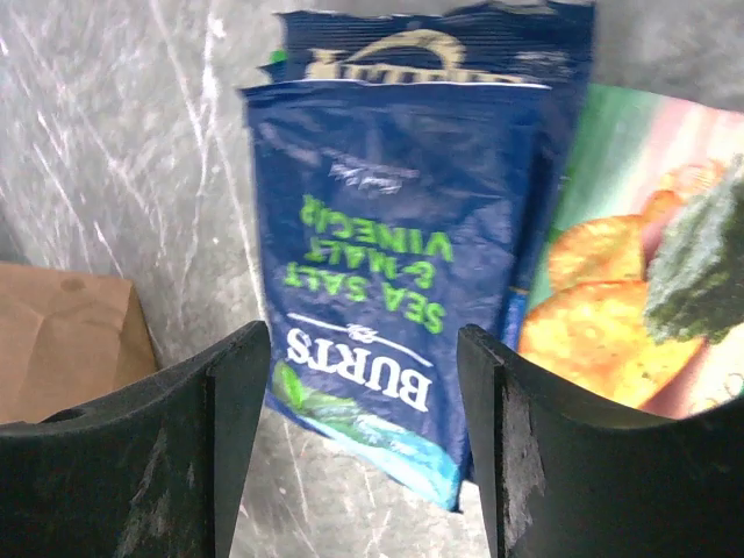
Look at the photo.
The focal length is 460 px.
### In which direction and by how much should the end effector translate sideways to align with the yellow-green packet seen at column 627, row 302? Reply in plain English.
Roughly 9 cm to the right for the yellow-green packet seen at column 627, row 302.

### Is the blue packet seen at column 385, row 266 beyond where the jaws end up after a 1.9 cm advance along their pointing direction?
Yes.

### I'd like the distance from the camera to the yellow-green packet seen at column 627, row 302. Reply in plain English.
I'd estimate 16 cm.

